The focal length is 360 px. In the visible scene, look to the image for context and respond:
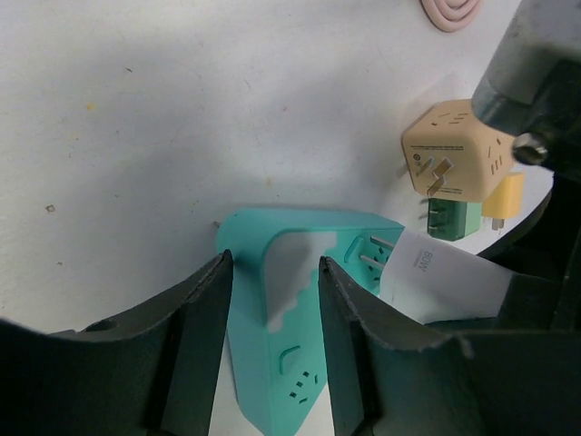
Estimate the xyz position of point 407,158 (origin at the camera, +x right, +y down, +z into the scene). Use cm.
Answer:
(9.0, -4.7, 26.9)

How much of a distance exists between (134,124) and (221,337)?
0.097 meters

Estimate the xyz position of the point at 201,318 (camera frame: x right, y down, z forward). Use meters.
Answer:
(-0.024, 0.027, 0.098)

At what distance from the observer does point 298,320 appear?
6.77 inches

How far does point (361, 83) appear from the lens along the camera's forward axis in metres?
0.231

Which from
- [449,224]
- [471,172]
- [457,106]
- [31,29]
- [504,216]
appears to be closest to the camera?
[31,29]

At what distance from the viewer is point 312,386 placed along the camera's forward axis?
20.2 cm

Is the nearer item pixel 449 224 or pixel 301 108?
pixel 301 108

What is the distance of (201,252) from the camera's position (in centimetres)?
18.2

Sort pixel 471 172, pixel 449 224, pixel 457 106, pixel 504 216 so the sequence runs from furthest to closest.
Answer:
pixel 504 216, pixel 449 224, pixel 457 106, pixel 471 172

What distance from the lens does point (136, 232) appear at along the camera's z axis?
160mm

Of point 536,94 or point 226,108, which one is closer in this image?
point 536,94

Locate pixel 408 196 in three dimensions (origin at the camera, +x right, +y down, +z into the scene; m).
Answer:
(0.095, -0.019, 0.283)

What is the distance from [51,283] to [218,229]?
0.250 feet

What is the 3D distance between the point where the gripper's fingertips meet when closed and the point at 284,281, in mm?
12

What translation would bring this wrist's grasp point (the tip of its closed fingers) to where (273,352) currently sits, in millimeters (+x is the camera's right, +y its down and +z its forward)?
(-1, 44, 17)

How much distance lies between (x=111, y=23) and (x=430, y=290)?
178mm

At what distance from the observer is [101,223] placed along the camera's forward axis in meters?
0.151

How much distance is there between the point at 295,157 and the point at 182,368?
148mm

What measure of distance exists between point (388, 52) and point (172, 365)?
240mm

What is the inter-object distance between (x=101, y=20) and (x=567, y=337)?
171 mm

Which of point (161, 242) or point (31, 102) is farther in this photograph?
point (161, 242)

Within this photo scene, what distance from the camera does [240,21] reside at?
174 mm

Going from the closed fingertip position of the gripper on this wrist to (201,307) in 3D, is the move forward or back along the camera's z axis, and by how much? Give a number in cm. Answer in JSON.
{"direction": "back", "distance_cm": 5.1}

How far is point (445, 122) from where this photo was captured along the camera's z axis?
0.245 metres

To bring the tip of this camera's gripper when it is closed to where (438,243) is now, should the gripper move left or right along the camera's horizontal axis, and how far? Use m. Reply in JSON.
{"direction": "right", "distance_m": 0.078}

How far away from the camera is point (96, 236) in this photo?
151 mm
